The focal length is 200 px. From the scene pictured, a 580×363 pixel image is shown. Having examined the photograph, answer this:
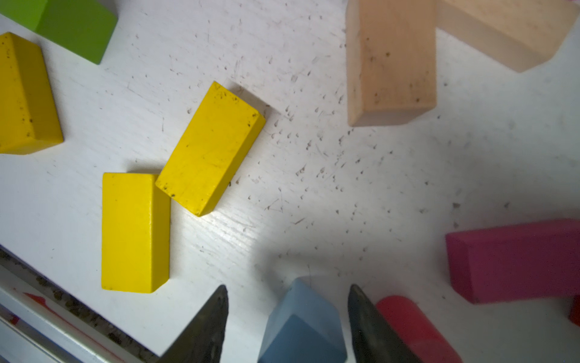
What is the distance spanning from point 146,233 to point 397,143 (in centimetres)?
14.2

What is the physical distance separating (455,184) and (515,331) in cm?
7.9

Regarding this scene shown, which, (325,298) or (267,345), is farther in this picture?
(325,298)

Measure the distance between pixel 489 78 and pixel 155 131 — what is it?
18.8cm

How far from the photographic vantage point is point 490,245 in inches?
3.75

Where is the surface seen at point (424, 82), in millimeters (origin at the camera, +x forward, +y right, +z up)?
(81, 55, 36)

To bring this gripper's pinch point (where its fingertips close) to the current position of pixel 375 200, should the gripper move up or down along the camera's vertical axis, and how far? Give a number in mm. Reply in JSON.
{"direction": "up", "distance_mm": 40}

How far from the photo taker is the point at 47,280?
15.0 cm

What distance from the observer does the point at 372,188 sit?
0.369 ft

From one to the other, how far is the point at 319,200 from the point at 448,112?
0.08m

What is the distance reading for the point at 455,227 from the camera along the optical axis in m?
0.11

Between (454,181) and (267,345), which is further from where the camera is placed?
(454,181)

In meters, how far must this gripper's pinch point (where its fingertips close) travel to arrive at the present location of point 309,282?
0.02

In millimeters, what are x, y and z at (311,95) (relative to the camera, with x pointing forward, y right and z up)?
(114, 13, 44)

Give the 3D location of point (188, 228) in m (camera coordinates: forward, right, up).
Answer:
(0.122, -0.060, -0.027)

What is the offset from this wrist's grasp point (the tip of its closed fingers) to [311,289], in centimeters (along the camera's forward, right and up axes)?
(1.8, 1.2, -0.7)

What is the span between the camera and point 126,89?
124 millimetres

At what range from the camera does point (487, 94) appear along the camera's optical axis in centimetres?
10.7

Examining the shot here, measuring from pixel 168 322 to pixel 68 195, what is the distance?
9.7 centimetres

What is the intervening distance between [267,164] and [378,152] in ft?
0.20

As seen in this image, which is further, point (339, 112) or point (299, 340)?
point (339, 112)

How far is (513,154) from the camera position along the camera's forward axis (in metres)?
0.11

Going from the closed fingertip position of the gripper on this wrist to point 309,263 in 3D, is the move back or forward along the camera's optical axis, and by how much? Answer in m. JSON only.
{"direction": "forward", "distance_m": 0.021}

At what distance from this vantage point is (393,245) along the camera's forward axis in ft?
0.37

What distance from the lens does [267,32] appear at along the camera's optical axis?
0.12m
